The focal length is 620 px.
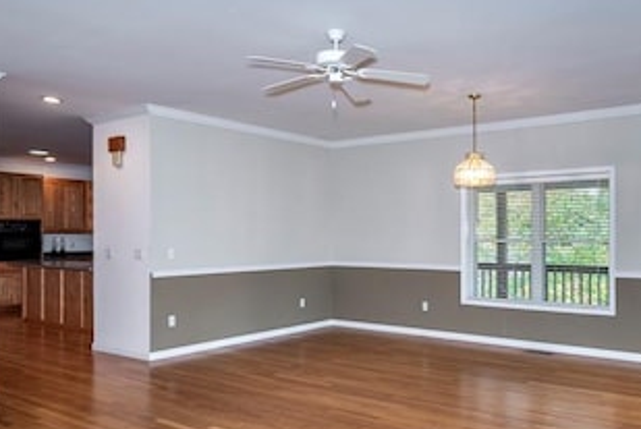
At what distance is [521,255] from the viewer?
6.87 metres

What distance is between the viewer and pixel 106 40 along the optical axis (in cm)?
429

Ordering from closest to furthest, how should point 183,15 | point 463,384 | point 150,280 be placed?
point 183,15 < point 463,384 < point 150,280

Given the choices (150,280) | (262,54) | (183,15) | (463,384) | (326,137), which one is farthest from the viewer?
(326,137)

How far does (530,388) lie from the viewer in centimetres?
504

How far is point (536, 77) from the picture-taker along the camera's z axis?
194 inches

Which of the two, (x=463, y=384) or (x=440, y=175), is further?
(x=440, y=175)

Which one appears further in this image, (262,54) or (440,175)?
(440,175)

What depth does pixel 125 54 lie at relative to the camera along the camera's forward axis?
462 cm

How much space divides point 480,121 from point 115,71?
12.5 feet

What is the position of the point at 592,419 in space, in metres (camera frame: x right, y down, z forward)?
(1.93, 1.45, 4.15)

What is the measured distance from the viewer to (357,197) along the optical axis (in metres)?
8.33

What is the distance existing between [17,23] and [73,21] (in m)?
0.36

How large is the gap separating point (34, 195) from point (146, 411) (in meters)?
7.49

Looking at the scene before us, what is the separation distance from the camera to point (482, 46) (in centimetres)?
416

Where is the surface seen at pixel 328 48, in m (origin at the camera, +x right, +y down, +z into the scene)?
(0.07, -1.10, 4.21)

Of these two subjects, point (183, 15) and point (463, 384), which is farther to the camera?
point (463, 384)

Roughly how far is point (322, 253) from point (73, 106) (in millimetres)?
3506

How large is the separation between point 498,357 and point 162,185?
3892mm

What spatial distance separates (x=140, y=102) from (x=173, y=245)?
147cm

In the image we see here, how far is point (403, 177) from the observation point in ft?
25.7

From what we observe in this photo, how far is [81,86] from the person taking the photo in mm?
5636

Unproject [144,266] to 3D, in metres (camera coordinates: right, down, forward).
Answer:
(-1.75, 0.54, 6.52)
